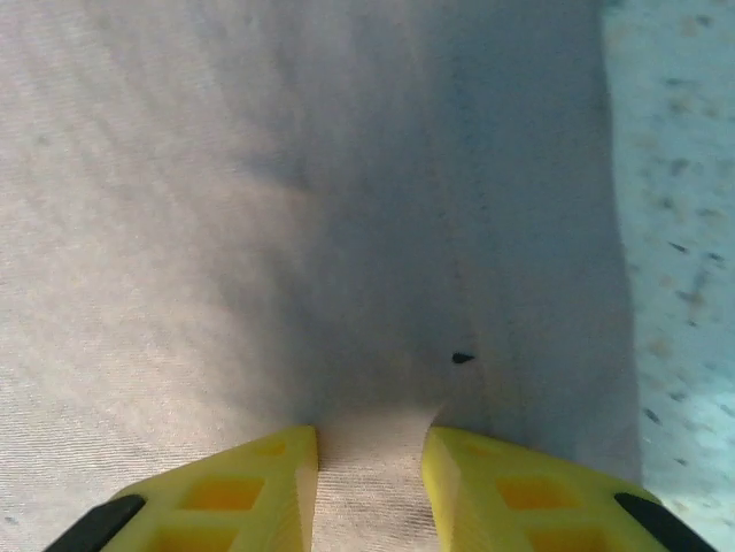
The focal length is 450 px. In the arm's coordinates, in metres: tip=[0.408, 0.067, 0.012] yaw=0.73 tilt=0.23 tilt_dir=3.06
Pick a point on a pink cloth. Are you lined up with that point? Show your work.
Pink cloth: at (230, 173)
Going straight down, the gripper lands at: (375, 447)
Error right in the picture ≈ -0.025 m
Error up in the picture ≈ 0.056 m
Picture right, in the arm's axes = (cos(yaw), sin(yaw)) = (cos(0.73), sin(0.73)) = (0.745, 0.667)
Picture up, in the arm's axes = (-sin(yaw), cos(yaw)) = (-0.667, 0.745)
Move = error right · picture right + error up · picture up = -0.025 · (0.745, 0.667) + 0.056 · (-0.667, 0.745) = (-0.056, 0.025) m
Target = tip + move = (0.408, 0.067) + (-0.056, 0.025) = (0.352, 0.092) m
Length of the move = √((-0.056)² + 0.025²) = 0.061 m
Lined up (within 0.02 m)? 0.061 ≥ 0.02, so no
